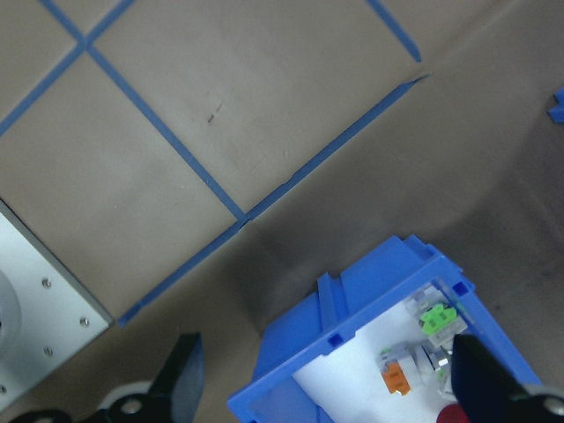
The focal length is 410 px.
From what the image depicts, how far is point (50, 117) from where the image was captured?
1.401 ft

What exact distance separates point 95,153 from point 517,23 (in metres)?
0.44

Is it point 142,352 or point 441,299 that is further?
point 142,352

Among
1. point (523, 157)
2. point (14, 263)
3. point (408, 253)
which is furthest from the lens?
point (14, 263)

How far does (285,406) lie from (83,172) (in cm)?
31.6

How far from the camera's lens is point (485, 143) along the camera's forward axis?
409 millimetres

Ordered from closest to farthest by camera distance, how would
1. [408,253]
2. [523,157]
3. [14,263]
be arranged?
[408,253], [523,157], [14,263]

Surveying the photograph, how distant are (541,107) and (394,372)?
296 millimetres

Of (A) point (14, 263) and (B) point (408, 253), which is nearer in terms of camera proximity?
(B) point (408, 253)

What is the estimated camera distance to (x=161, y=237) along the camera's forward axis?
1.453ft

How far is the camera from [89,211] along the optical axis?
0.44 metres

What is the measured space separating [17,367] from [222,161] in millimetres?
319

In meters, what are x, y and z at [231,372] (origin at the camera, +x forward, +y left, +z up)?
(0.464, 0.062, -0.183)

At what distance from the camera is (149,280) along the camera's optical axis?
17.78 inches

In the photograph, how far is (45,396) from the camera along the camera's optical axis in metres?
0.48

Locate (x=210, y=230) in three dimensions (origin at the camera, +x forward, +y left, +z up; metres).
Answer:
(0.439, 0.081, -0.020)

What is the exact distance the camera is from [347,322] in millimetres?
300

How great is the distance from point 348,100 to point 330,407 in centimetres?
32.1

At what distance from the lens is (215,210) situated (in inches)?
17.11

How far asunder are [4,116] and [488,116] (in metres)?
0.50

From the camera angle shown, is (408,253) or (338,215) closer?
(408,253)

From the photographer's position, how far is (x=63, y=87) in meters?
0.42

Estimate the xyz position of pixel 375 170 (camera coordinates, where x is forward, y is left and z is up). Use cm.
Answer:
(41.9, -9.3, 4.3)
